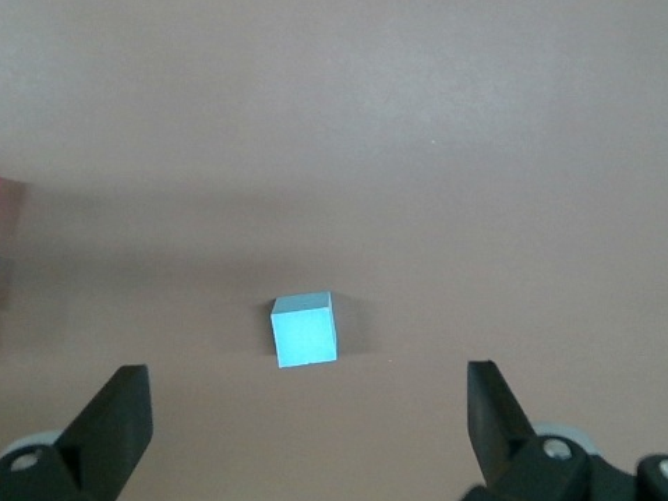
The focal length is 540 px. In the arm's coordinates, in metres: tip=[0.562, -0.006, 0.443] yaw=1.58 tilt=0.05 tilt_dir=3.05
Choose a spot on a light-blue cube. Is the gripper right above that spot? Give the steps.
Light-blue cube: pixel (304, 330)
Going straight down, the gripper lands at: (331, 198)
Error right in the picture ≈ -0.029 m
Error up in the picture ≈ -0.130 m
Picture right, in the arm's axes = (cos(yaw), sin(yaw)) = (cos(1.58), sin(1.58)) = (-0.009, 1.000)
Picture up, in the arm's axes = (-sin(yaw), cos(yaw)) = (-1.000, -0.009)
Move = error right × picture right + error up × picture up = -0.029 × (-0.009, 1.000) + (-0.130) × (-1.000, -0.009) = (0.130, -0.028) m
Goal = tip + move = (0.562, -0.006) + (0.130, -0.028) = (0.692, -0.034) m
Length of the move = √(0.130² + (-0.028)²) = 0.133 m
Lined up (within 0.02 m)? 0.133 ≥ 0.02, so no
